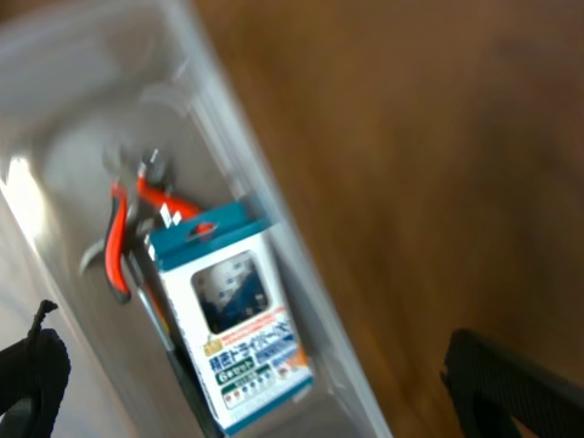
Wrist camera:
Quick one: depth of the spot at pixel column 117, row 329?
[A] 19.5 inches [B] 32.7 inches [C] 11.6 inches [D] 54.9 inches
C
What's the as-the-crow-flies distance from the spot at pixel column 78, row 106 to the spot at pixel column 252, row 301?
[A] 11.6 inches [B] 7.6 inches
B
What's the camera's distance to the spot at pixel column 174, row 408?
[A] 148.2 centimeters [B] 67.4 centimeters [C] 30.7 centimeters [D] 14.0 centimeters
C
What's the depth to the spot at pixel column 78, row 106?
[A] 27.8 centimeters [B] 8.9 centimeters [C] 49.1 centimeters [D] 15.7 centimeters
A
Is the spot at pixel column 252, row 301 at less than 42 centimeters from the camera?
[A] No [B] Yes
B
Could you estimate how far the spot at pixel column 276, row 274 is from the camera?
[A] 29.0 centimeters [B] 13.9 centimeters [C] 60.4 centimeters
A
